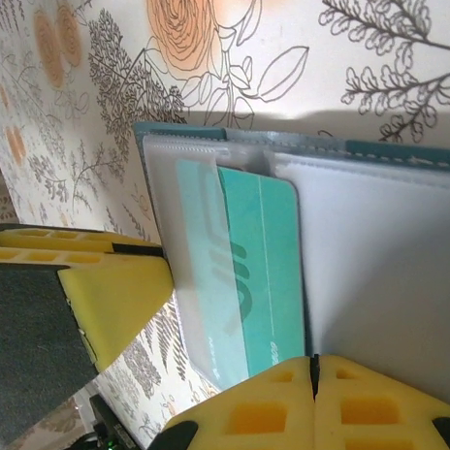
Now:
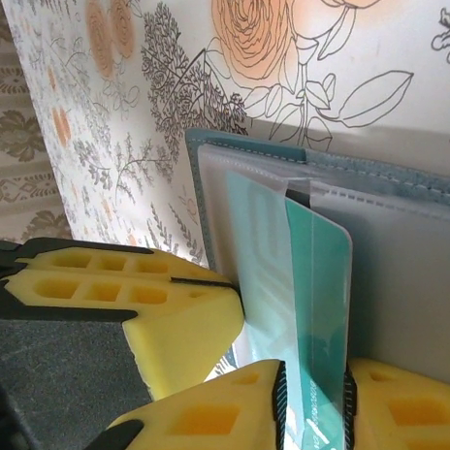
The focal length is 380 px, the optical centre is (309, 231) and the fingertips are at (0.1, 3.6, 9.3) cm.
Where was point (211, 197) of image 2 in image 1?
[156, 183]
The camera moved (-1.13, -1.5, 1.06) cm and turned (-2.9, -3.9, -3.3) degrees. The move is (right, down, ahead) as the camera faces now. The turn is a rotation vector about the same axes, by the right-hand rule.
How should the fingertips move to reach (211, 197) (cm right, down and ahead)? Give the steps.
Same point in image 1: (156, 183)
Lens distortion: small
Corrected for the turn = (156, 183) rotated by (2.9, 3.9, 3.3) degrees = (188, 157)
Parallax in y = 157 - 197 = -40 px
Pixels from centre = 157 - 231 = -74 px
Depth = (focal length * move down - pixels from centre * move ahead) / parallax = (380 * (-1.5) - (-74) * 1.06) / (-40) = (-570 - (-78.44)) / (-40) = -491.56 / (-40) = 12.3 cm
Right of the camera = (x - centre x) * depth / focal length = (211 - 309) * 12.3 / 380 = -3.2 cm
Down from the camera = (y - centre y) * depth / focal length = (197 - 231) * 12.3 / 380 = -1.1 cm
Offset = (right, down, depth) - fingertips = (-3.2, -1.1, 12.3) - (0.1, 3.6, 9.3) = (-3.3, -4.7, 3.0) cm
Is that point where the fingertips would close? no
